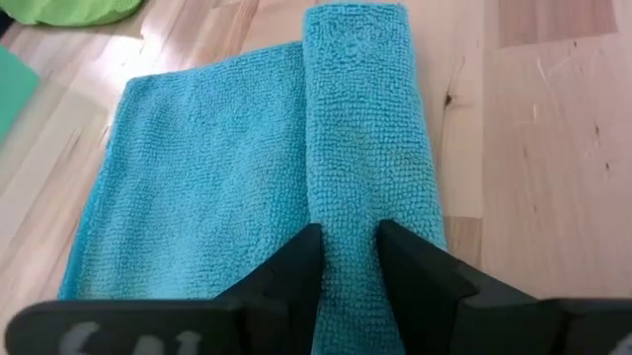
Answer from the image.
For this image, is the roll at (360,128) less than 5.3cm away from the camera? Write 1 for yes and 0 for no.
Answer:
0
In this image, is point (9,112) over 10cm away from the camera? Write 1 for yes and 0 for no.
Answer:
1
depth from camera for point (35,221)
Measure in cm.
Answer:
Roughly 18.0cm.
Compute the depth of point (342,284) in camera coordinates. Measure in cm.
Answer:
9.8cm from the camera.
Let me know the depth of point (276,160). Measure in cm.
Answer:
Approximately 13.7cm.
